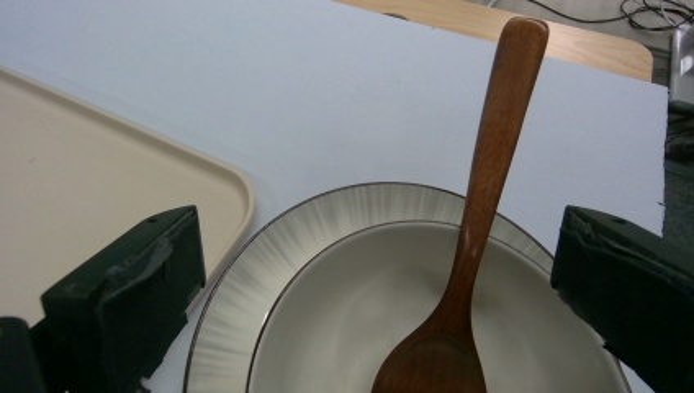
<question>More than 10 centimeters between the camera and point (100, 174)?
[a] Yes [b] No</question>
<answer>a</answer>
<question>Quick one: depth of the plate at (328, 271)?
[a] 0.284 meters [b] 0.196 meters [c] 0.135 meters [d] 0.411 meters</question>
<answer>c</answer>
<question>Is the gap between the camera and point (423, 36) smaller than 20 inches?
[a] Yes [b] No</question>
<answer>a</answer>
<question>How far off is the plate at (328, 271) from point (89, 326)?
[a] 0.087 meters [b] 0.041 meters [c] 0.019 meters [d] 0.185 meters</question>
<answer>a</answer>
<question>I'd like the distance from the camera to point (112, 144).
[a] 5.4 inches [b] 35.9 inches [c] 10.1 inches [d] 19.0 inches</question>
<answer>c</answer>
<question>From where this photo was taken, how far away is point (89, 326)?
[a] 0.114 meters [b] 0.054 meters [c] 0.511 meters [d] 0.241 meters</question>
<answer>b</answer>
